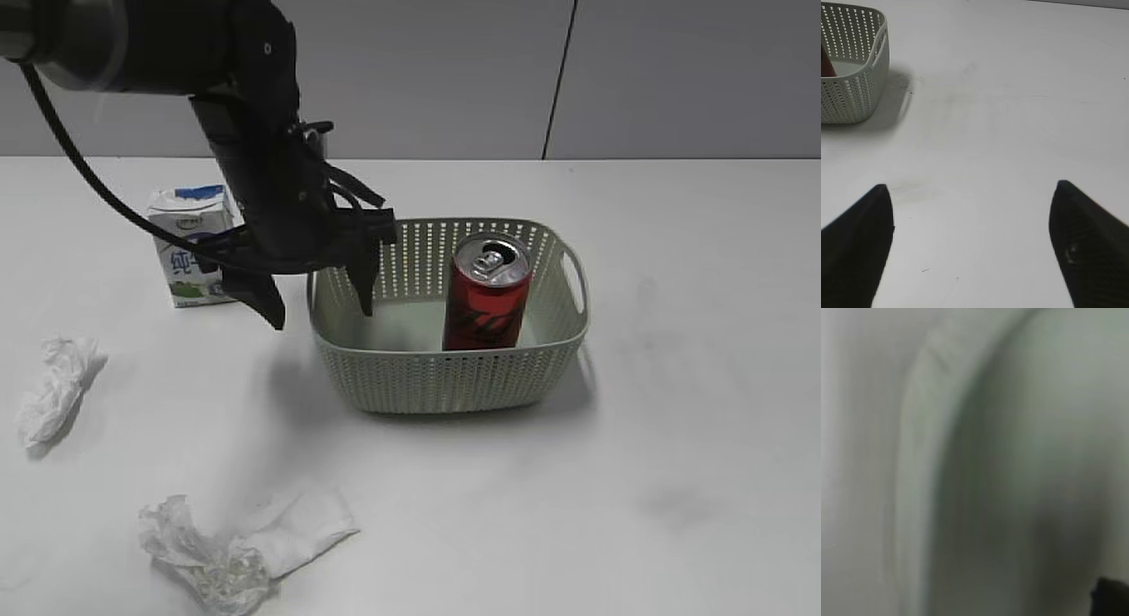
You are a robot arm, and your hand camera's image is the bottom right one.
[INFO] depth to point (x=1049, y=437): 182 mm.
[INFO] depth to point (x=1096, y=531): 196 mm.
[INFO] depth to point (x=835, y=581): 183 mm.
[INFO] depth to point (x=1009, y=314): 171 mm.
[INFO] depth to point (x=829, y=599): 185 mm.
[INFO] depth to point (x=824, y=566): 181 mm.
